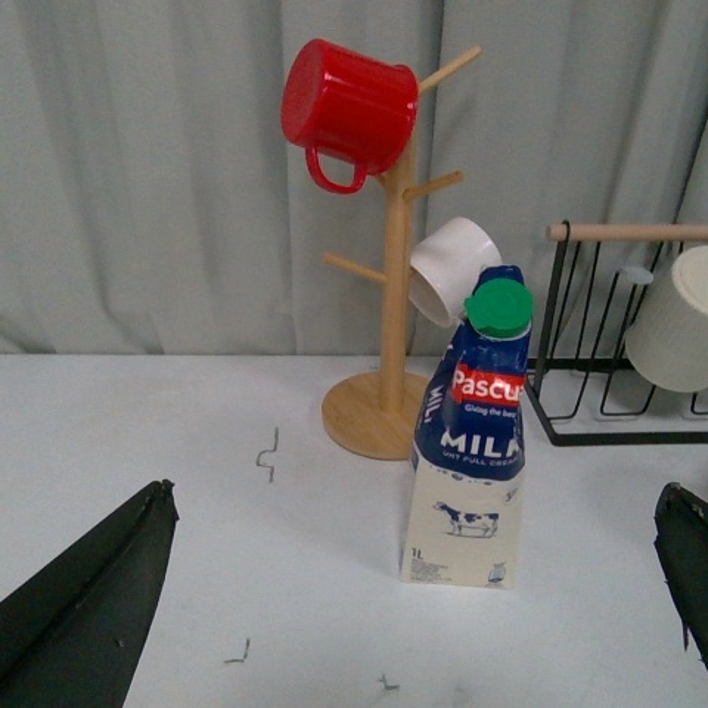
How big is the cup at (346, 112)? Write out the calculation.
Real size ≈ 8.4 cm
Edges: (323, 187), (365, 56)
Apparent size = √((365 − 323)² + (187 − 56)²) = 138 px
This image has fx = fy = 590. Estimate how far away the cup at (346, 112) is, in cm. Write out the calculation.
Distance from the camera = focal length × real size / apparent size = 590 × 8.4 / 138 = 35.9 cm
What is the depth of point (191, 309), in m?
0.600
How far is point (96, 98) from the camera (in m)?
0.481
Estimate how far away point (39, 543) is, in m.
0.423
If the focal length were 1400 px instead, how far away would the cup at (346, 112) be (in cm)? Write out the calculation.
Distance from the camera = focal length × real size / apparent size = 1400 × 8.4 / 138 = 85.2 cm
